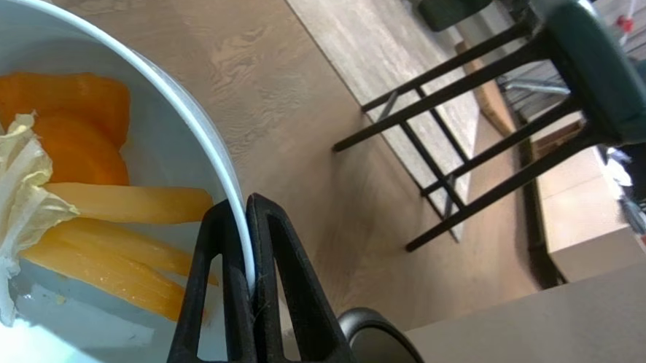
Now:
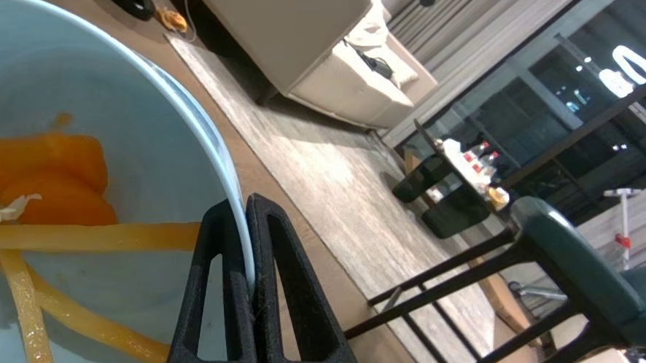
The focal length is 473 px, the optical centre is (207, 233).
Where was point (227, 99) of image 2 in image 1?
out of view
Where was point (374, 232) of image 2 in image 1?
[369, 30]
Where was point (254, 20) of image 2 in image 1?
out of view
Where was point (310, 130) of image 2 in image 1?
out of view
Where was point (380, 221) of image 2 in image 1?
[375, 16]
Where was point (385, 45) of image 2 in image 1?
out of view
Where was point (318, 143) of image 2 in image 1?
out of view
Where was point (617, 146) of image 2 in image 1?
out of view
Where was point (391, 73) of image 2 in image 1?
out of view
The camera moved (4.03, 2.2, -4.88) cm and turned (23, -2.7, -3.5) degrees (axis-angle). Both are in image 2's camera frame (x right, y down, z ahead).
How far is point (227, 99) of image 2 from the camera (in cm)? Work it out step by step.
In image 1: out of view, so can't triangulate
Depth ≈ 186.2 cm
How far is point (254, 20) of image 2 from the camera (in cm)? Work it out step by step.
In image 1: out of view, so can't triangulate
Depth ≈ 203.5 cm
